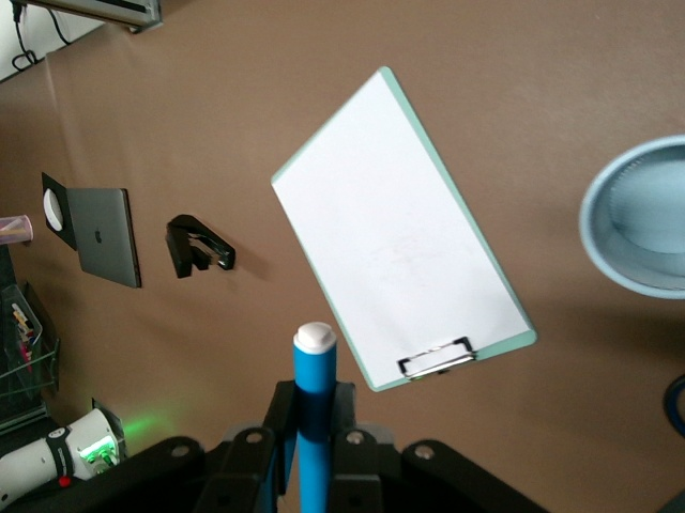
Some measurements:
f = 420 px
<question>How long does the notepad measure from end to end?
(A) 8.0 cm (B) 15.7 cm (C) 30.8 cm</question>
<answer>C</answer>
